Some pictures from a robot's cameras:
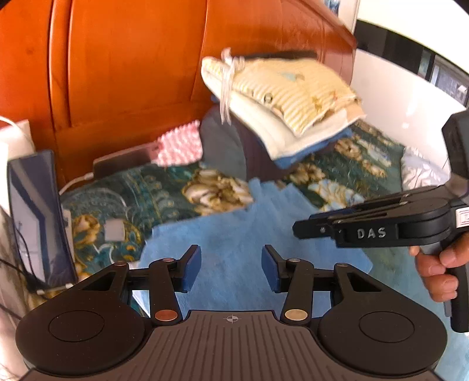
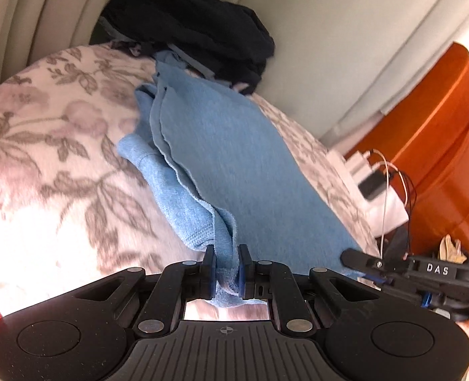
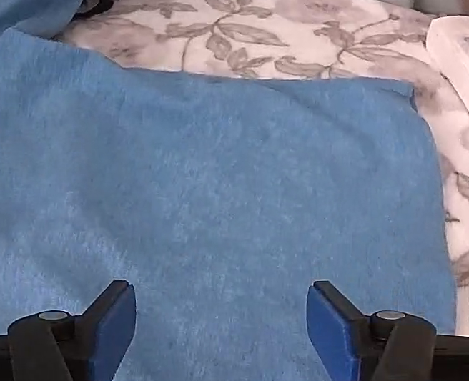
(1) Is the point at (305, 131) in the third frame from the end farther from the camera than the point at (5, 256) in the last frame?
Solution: yes
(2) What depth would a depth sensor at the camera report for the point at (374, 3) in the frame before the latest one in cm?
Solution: 39.5 cm
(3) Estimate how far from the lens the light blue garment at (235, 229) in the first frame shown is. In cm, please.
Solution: 20.9 cm
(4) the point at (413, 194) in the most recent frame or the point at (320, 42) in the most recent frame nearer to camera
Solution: the point at (413, 194) in the most recent frame
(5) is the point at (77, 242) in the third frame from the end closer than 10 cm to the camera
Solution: no
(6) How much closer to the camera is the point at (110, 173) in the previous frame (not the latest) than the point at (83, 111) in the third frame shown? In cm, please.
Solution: 12.2 cm
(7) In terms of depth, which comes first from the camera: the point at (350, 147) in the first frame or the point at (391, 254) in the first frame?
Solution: the point at (391, 254) in the first frame
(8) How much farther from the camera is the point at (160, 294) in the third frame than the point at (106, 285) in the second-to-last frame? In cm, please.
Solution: 15.0 cm
